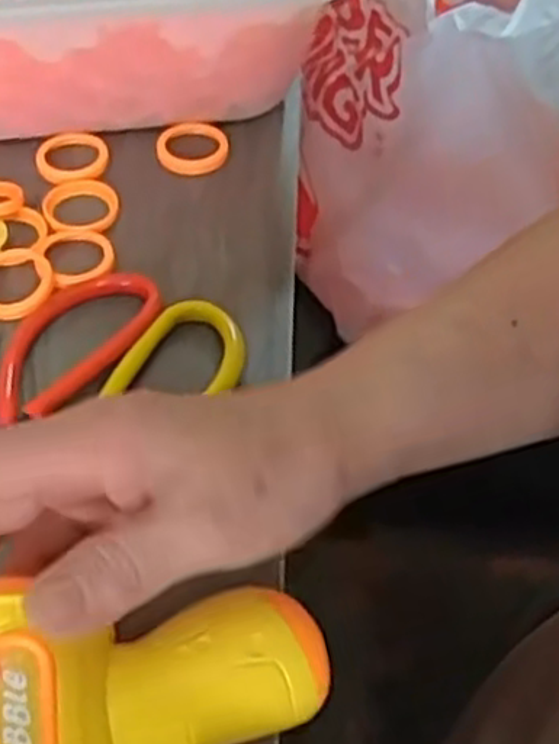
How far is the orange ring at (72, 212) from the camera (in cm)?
44.9
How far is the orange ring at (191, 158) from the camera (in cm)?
47.8
